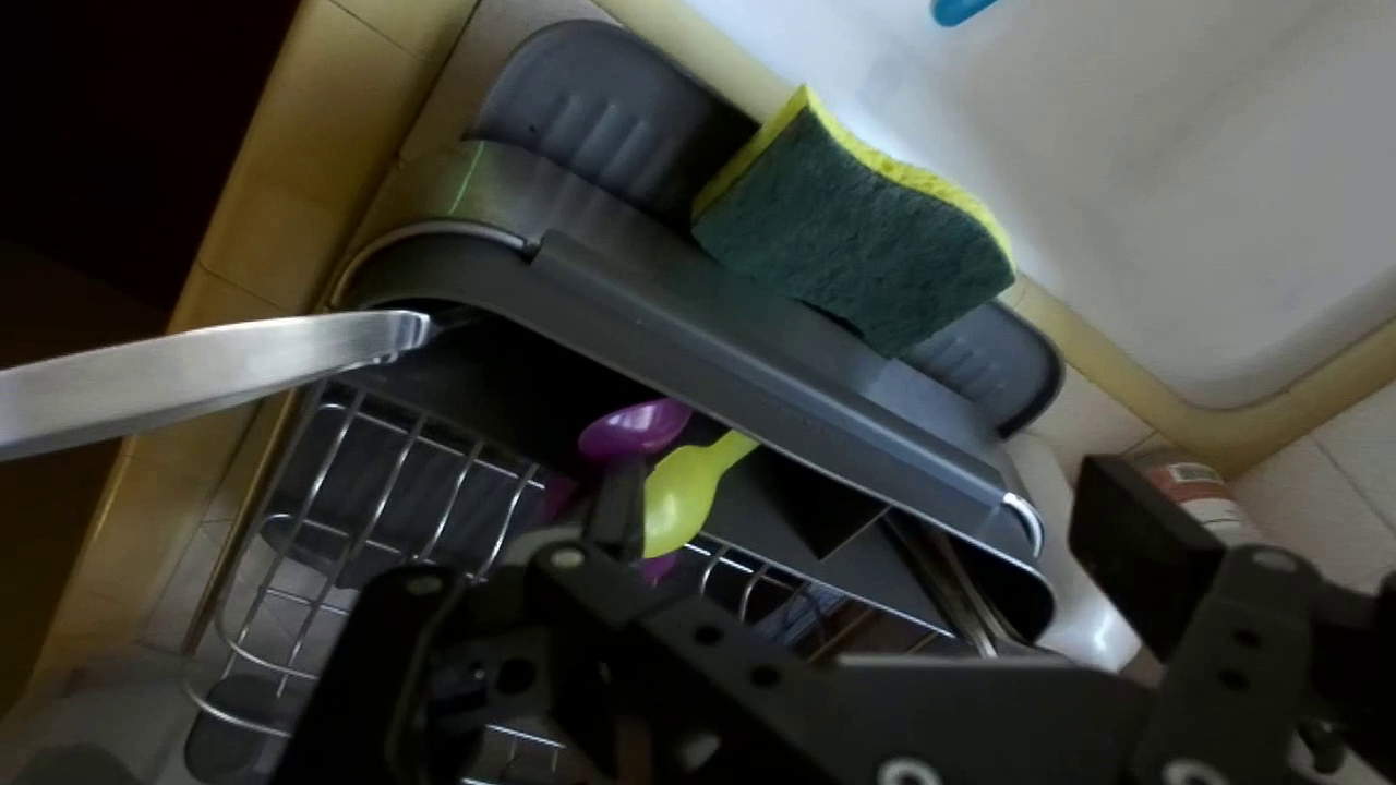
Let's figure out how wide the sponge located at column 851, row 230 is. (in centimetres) 6.9
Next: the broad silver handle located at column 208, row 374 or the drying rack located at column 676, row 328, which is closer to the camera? broad silver handle
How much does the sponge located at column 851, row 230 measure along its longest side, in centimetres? 11.6
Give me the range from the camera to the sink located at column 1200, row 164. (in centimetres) 55.9
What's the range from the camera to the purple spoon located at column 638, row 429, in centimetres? 25.3
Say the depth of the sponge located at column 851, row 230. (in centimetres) 31.1
